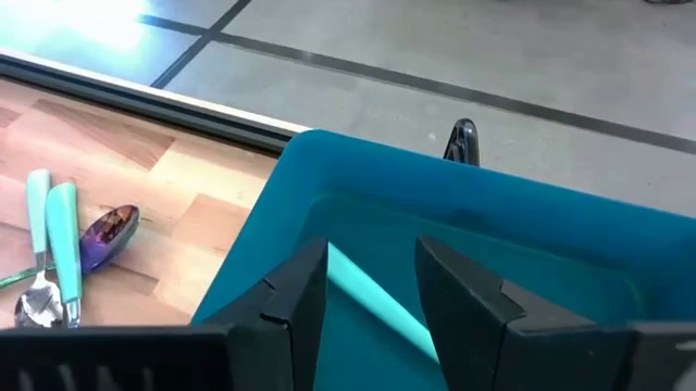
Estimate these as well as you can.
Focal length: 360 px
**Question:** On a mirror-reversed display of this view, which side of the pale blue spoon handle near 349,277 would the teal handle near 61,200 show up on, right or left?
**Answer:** Right.

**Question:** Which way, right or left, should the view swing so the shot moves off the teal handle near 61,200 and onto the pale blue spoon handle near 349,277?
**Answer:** Right.

